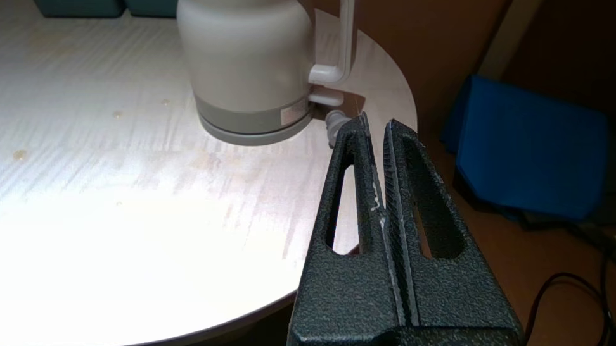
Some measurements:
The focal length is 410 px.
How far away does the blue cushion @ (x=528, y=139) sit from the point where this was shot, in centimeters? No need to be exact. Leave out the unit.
75
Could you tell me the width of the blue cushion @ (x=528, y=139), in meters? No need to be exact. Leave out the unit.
0.31
